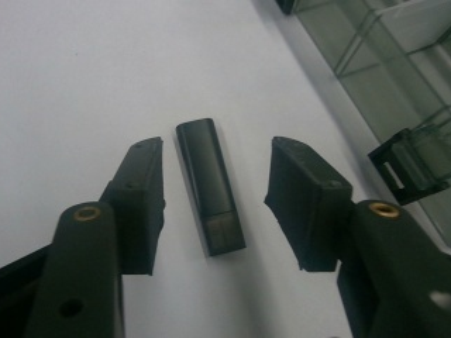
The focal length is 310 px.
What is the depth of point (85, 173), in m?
0.145
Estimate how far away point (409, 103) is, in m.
0.118
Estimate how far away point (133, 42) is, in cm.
17.2
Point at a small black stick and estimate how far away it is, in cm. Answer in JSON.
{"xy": [210, 185], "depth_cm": 13.2}
